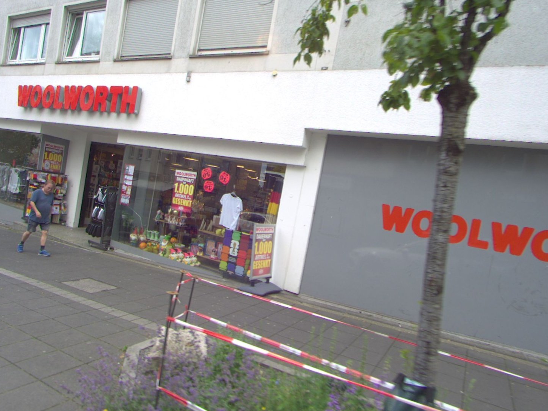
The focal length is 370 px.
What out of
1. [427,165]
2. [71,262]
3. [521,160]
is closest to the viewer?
[521,160]

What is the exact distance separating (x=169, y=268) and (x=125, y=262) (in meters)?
0.96

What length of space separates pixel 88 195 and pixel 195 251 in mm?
5398

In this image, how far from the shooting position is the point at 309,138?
6.60 meters

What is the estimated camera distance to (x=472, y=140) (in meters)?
2.16

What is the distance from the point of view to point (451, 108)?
6.89 feet

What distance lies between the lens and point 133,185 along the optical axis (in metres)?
8.89

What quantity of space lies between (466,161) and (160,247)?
7.54m

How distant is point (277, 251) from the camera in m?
6.80

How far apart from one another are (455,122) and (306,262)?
471 cm

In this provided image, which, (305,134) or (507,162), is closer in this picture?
(507,162)

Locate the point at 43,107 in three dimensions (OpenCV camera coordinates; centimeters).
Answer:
(-637, -259, 1000)

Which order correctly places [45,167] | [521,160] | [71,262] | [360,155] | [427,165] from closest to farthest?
1. [521,160]
2. [427,165]
3. [360,155]
4. [71,262]
5. [45,167]

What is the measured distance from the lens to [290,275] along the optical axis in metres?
6.68

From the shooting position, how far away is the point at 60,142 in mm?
11114

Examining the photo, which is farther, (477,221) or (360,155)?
(360,155)

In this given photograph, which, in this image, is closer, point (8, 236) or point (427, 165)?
point (427, 165)

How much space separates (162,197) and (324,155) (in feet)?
18.6

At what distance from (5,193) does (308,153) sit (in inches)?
492

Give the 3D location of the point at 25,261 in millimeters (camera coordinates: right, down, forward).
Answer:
(-4690, 1007, 6706)

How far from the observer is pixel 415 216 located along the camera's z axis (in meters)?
5.85

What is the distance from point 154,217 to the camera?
9663 millimetres

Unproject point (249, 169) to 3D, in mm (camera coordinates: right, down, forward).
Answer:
(-1053, -1451, 15842)
